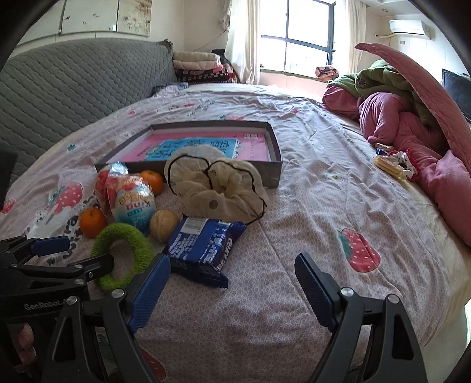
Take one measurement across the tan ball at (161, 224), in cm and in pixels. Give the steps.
Actual size ~ 3.4 cm
Edges: (153, 238), (171, 210)
Size in pixels = sqrt((171 - 153)**2 + (238 - 210)**2) = 33 px
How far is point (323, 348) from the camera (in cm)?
9.3
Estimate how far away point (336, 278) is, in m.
0.138
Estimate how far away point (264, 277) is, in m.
0.145
